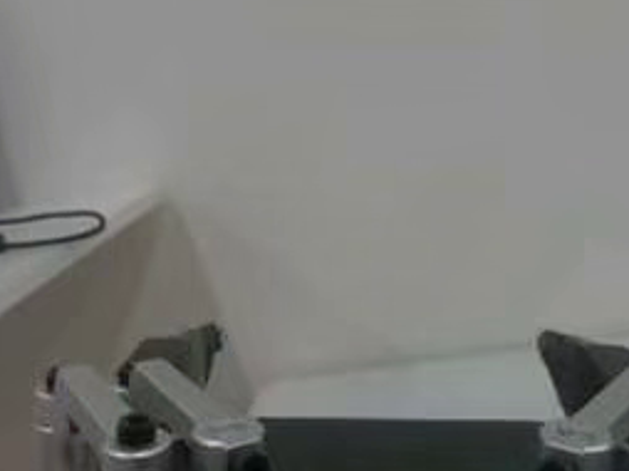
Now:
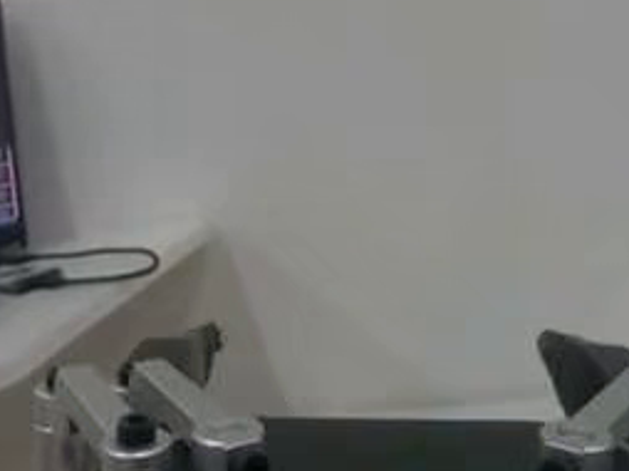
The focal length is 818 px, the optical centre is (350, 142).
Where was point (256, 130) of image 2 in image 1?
[205, 88]
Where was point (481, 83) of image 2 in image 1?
[435, 34]
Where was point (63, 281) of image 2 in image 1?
[4, 246]
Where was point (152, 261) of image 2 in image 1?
[98, 223]
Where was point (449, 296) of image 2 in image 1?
[407, 252]
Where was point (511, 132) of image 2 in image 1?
[466, 84]
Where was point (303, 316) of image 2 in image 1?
[259, 278]
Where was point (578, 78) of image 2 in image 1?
[533, 26]
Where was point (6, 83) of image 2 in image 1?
out of view
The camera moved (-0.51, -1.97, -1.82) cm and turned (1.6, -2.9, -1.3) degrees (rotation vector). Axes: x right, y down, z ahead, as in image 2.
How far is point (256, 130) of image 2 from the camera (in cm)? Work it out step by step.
Same point in image 1: (205, 88)
Lens distortion: small
With the camera's turn undone = (205, 88) rotated by (-1.6, 2.9, 1.3) degrees = (249, 108)
Disparity in y = 108 - 130 = -22 px
Pixels from centre = 108 - 142 = -34 px
Depth = (focal length * move down - pixels from centre * move ahead) / disparity = (818 * (-1.97) - (-34) * (-1.82)) / (-22) = (-1611.46 - 61.88) / (-22) = -1673.34 / (-22) = 76.1 cm
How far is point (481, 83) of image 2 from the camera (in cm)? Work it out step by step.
Same point in image 1: (435, 34)
Lens distortion: small
With the camera's turn undone = (435, 34) rotated by (-1.6, 2.9, 1.3) degrees = (479, 59)
Disparity in y = 59 - 83 = -24 px
Pixels from centre = 59 - 142 = -83 px
Depth = (focal length * move down - pixels from centre * move ahead) / disparity = (818 * (-1.97) - (-83) * (-1.82)) / (-24) = (-1611.46 - 151.06) / (-24) = -1762.52 / (-24) = 73.4 cm
